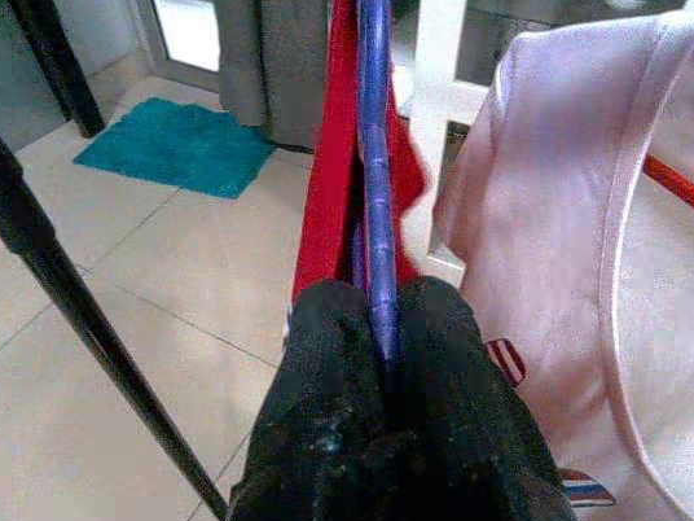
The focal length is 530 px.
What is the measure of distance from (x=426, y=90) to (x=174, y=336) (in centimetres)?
65.0

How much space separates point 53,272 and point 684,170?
1.146ft

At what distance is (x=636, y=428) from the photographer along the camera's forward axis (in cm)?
22.4

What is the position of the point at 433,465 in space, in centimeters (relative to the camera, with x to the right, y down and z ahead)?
(1.0, 2.4, 6.2)

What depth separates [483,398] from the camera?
0.210 feet

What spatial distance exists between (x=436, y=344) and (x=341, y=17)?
0.094m

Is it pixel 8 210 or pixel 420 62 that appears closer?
pixel 8 210

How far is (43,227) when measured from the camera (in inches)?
12.31

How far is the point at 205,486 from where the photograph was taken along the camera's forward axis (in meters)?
0.615

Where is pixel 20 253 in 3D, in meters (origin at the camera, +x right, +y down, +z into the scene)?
(-0.195, -0.004, 0.309)

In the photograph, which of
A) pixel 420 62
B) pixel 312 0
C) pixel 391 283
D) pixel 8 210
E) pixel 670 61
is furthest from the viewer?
pixel 312 0

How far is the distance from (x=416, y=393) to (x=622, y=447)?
7.95 inches

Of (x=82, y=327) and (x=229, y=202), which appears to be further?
(x=229, y=202)

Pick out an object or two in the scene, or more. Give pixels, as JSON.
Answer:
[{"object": "blue hanger", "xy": [376, 152]}]

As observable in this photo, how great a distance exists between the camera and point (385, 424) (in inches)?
2.58

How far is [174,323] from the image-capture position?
103.1 cm

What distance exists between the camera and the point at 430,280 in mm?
87

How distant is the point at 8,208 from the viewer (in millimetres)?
287
